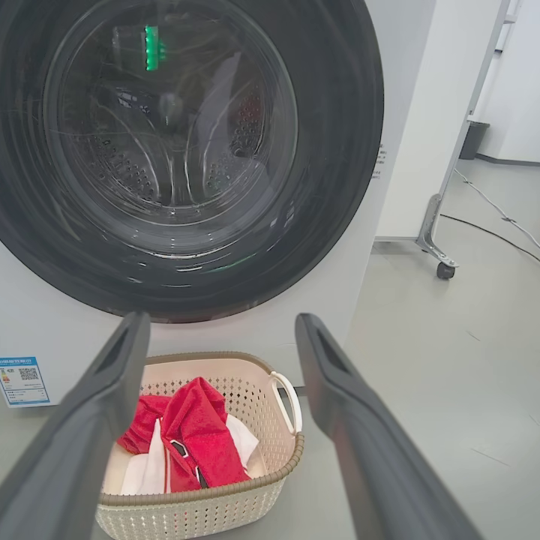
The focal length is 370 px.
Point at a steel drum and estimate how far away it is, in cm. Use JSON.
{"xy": [138, 165], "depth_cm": 46.4}
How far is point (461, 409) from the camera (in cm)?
70.3
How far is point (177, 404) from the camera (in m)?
0.49
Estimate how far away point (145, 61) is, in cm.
40.3
